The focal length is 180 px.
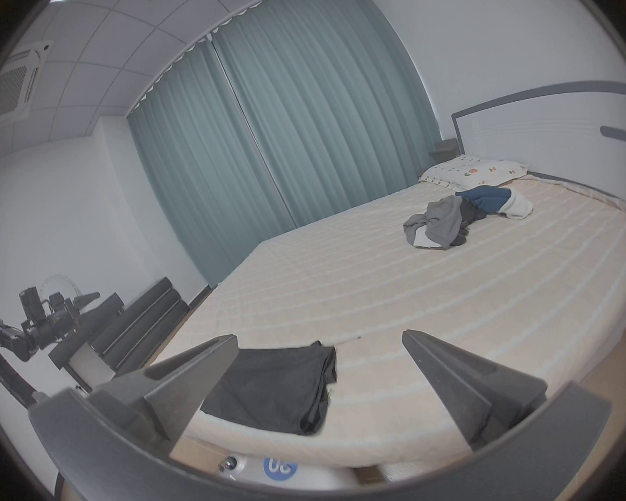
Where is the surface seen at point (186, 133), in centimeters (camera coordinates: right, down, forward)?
(-145.0, -131.4, 156.7)

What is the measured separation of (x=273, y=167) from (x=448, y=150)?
163.1cm

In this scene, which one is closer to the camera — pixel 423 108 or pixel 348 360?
pixel 348 360

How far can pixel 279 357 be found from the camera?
1.325 ft

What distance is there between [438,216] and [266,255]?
1.052 m

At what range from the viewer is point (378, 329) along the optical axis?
0.377 metres

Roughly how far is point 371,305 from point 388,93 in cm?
181.8

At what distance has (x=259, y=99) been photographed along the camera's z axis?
4.517 feet

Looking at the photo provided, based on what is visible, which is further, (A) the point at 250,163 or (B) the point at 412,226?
(A) the point at 250,163

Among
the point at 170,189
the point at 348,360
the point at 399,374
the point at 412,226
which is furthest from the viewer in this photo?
the point at 170,189

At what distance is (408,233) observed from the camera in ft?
2.113

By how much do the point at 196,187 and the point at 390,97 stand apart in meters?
2.239

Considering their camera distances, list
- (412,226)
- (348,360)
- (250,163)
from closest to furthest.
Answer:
(348,360) → (412,226) → (250,163)

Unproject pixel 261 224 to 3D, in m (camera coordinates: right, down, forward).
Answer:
(-0.572, -0.289, 1.949)

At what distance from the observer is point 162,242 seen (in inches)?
76.08

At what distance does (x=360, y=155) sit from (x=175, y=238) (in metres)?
2.510

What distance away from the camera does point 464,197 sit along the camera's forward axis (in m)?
0.517

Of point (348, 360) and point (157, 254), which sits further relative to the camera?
point (157, 254)

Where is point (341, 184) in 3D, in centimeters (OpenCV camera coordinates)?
(27.4, -62.9, 167.2)

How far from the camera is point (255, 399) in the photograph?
12.33 inches

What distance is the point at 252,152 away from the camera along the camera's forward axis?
162.1 centimetres

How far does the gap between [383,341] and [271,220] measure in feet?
5.762

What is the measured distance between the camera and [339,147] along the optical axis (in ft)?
4.983
